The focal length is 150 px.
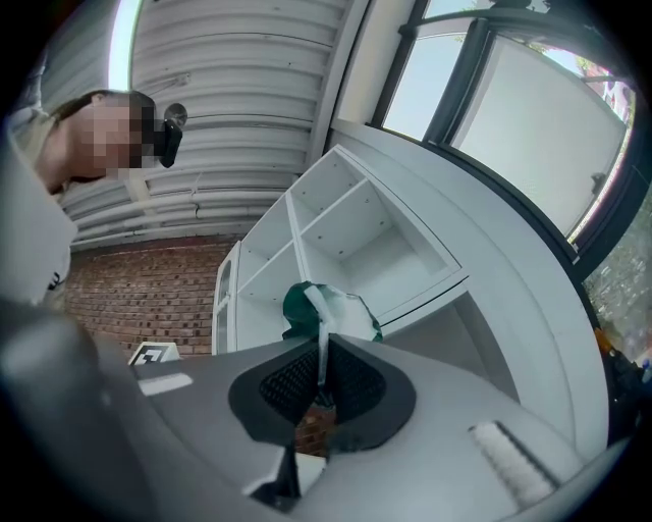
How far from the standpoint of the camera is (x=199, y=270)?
109.6cm

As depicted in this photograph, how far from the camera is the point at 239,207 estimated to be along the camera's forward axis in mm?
1277

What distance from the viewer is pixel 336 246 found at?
0.543 m

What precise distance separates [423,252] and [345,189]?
0.497 m

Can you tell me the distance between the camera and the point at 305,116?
1.102 metres

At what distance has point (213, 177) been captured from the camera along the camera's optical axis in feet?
4.177

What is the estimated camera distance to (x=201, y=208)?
1148 millimetres

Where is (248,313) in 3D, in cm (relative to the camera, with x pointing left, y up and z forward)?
(34.5, -24.1, 60.3)

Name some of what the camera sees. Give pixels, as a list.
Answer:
- pack (321, 305)

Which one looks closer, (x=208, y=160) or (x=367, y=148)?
(x=367, y=148)

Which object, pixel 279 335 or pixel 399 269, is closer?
pixel 399 269

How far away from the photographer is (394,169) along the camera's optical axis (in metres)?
0.555

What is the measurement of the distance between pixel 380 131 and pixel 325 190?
0.398 m

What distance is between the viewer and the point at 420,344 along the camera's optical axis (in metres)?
0.360

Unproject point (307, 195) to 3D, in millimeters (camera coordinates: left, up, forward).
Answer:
(95, 291, 677)

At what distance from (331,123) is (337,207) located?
1168mm

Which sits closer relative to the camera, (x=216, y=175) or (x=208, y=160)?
(x=208, y=160)

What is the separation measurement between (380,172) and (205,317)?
4.636 feet
